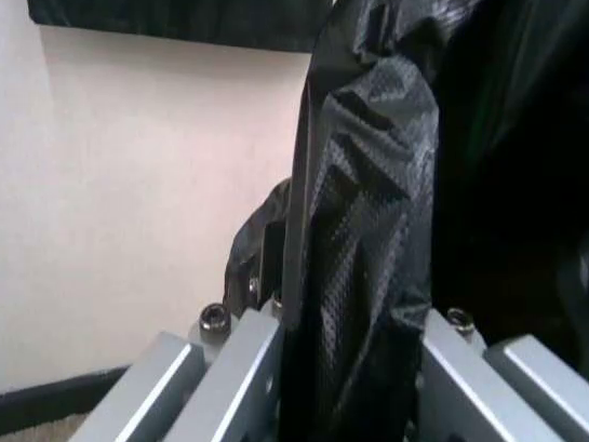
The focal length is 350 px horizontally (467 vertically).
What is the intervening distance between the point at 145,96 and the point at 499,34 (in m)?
0.36

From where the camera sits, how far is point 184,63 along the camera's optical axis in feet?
1.27

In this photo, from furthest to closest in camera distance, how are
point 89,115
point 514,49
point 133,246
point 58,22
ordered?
1. point 133,246
2. point 89,115
3. point 58,22
4. point 514,49

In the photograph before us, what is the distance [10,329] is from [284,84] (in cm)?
41.1

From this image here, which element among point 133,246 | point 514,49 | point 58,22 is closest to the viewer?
point 514,49

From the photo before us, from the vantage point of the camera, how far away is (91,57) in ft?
1.14

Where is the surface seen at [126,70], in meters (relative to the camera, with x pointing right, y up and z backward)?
(-0.180, 0.121, -0.365)

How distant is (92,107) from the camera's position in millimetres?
364

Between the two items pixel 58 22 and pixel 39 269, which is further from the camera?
pixel 39 269

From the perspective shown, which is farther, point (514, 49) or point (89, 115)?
point (89, 115)

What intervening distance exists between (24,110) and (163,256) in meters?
0.20

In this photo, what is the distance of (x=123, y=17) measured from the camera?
1.068ft

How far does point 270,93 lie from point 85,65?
0.21 meters

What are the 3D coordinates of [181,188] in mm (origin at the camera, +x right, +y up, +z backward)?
(-145, 31, -440)

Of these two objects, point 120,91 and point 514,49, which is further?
point 120,91

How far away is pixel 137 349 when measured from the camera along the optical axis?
19.70 inches

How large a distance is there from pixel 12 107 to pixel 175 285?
24.7 cm

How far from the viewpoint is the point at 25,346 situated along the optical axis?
1.415ft

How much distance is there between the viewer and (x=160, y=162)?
1.367ft

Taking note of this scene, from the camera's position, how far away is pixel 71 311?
0.44 meters

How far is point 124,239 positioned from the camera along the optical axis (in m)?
0.43

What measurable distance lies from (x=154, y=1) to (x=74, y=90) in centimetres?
11.2

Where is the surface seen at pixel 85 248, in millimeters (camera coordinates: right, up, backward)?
(-256, -25, -417)
